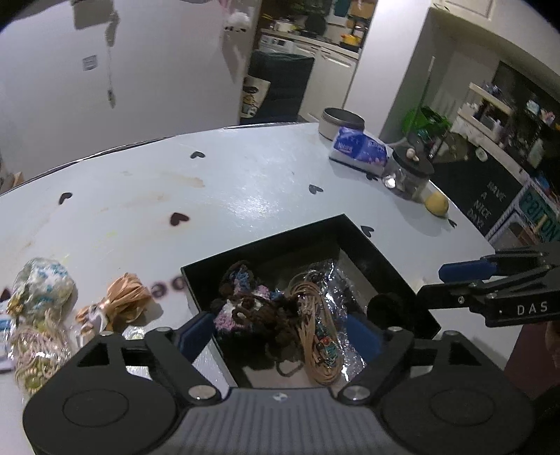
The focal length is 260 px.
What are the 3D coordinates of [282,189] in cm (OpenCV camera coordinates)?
(0.6, -10.8, 42.1)

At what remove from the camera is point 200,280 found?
0.755 ft

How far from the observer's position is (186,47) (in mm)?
728

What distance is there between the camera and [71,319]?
21.7 cm

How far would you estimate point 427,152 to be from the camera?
1.57 metres

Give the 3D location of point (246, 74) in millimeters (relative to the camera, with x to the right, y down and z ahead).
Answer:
(-155, -868, 1020)

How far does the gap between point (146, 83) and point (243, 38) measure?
440 millimetres

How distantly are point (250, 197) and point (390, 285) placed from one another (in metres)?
0.24

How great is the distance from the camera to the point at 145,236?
1.013 feet

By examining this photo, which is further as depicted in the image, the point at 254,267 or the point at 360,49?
the point at 360,49

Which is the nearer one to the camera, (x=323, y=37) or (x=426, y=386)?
(x=426, y=386)

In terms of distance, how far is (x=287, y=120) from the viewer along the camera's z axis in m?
1.35

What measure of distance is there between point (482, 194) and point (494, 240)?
0.929ft

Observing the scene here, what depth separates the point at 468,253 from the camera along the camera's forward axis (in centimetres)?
42.7

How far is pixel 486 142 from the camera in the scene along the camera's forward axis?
1051mm

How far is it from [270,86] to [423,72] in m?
1.14

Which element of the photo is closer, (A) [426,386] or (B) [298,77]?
(A) [426,386]
